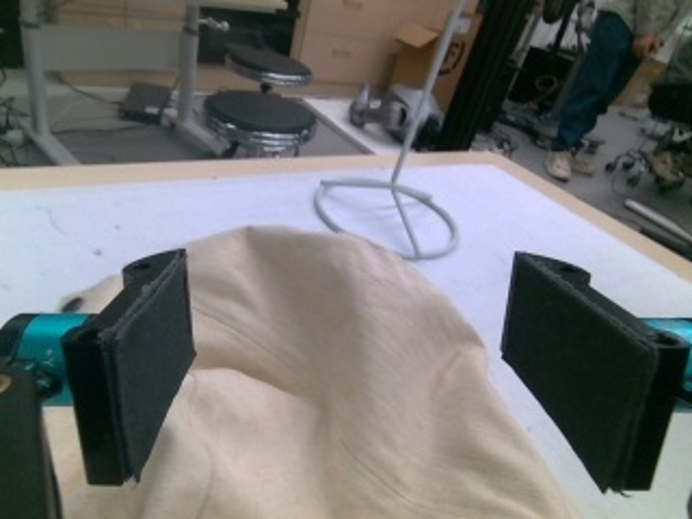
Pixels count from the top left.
The 3D distance between the surface at [576, 221] and the beige cap located at [331, 379] comes to 0.431 meters.
From the look of it, the surface at [364, 44] is 2.931 meters from the camera.
The depth of the surface at [303, 273] is 0.237 meters.
The surface at [169, 141] appears at a camera distance of 1.906 meters.
The camera depth at the beige cap located at [331, 379] is 0.224 meters.
